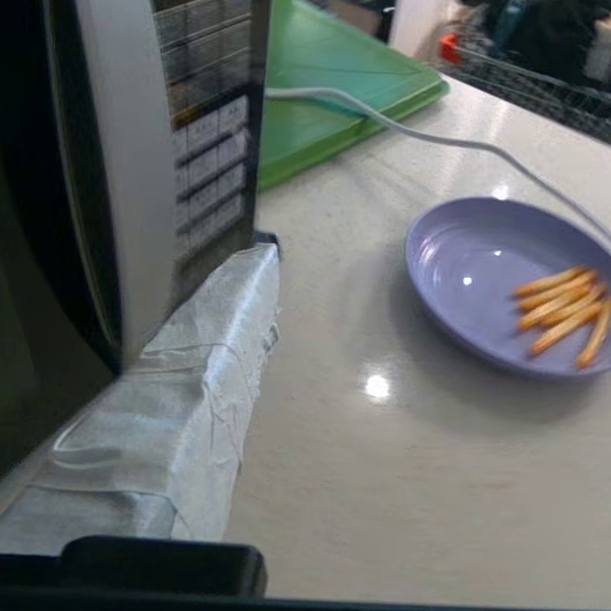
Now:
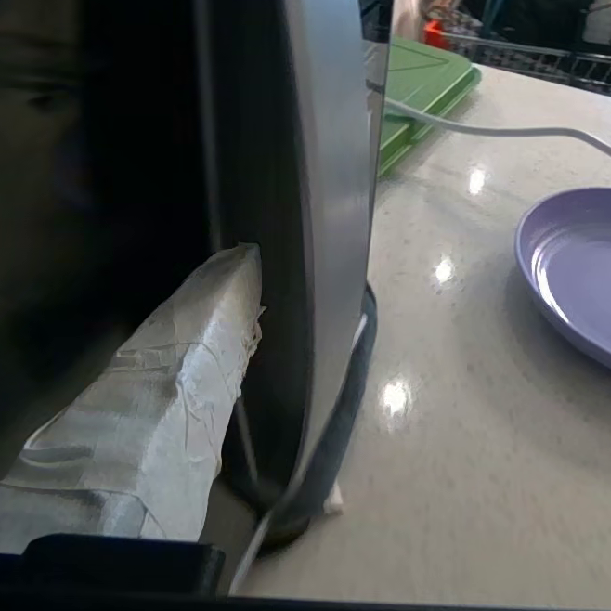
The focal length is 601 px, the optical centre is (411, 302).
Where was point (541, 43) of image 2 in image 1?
[543, 70]
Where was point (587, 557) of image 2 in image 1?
[377, 473]
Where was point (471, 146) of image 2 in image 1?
[419, 147]
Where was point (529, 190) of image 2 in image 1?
[453, 193]
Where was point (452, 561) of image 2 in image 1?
[268, 454]
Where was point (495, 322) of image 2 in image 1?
[378, 292]
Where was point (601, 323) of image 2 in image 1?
[467, 309]
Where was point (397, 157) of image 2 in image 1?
[343, 145]
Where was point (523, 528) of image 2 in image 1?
[334, 444]
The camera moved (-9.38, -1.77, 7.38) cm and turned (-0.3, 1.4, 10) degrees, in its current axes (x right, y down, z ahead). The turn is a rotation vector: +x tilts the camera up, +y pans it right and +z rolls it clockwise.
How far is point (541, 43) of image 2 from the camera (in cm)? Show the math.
In image 1: (543, 70)
Lens distortion: small
Without the rotation = (543, 70) rotated by (0.3, -1.4, -10) degrees = (486, 49)
Disparity in x = 486 - 541 = -55 px
Pixels from centre = 486 - 411 = 75 px
Depth = (focal length * move right - pixels from centre * move ahead) / disparity = (601 * (-9.38) - 75 * 7.38) / (-55) = (-5637.38 - 553.5) / (-55) = -6190.88 / (-55) = 112.6 cm
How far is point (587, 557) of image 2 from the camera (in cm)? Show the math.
In image 1: (377, 473)
Lens distortion: small
Without the rotation = (377, 473) rotated by (0.3, -1.4, -10) degrees = (392, 474)
Disparity in x = 392 - 587 = -195 px
Pixels from centre = 392 - 411 = -19 px
Depth = (focal length * move right - pixels from centre * move ahead) / disparity = (601 * (-9.38) - (-19) * 7.38) / (-195) = (-5637.38 - (-140.22)) / (-195) = -5497.16 / (-195) = 28.2 cm
